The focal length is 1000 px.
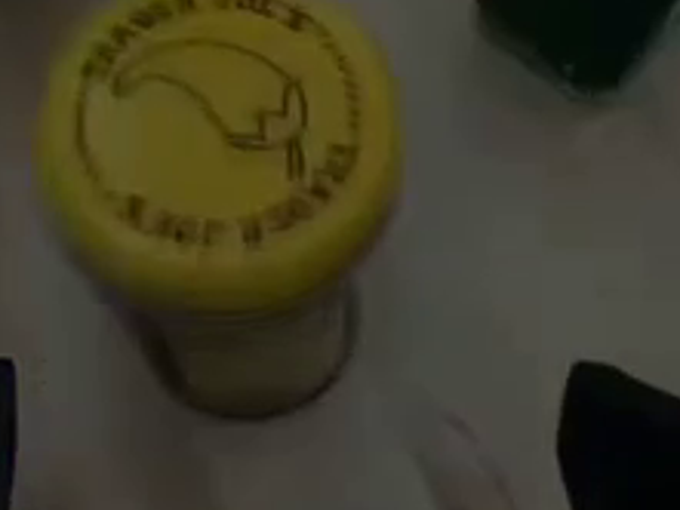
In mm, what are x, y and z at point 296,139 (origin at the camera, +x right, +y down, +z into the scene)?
(-6, -15, 128)

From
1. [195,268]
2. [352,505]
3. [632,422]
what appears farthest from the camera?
[352,505]

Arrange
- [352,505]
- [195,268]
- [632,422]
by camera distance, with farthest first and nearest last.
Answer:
1. [352,505]
2. [195,268]
3. [632,422]

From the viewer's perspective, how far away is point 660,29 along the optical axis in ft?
0.726

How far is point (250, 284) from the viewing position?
12.3cm

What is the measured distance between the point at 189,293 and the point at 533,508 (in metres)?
0.125

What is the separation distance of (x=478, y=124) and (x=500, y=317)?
48 millimetres

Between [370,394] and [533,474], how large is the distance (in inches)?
1.50

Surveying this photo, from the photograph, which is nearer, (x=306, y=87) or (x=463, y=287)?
(x=306, y=87)

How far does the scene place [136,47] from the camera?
0.129 metres

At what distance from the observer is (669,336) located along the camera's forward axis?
9.23 inches

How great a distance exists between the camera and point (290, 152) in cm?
12.7

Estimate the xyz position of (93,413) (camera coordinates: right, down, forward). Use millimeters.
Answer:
(-56, 36, 224)

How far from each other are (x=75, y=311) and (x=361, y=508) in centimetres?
7.9

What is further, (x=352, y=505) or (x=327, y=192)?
(x=352, y=505)

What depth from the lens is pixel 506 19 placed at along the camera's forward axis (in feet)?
0.804

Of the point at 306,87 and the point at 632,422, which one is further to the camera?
the point at 306,87

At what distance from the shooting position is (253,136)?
127 mm

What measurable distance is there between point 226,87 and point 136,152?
0.015 meters

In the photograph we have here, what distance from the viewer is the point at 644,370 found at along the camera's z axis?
0.761 ft

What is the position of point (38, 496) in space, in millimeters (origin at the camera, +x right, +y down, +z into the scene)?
(-67, 54, 218)

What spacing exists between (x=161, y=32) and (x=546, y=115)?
5.53 inches

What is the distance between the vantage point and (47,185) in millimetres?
125
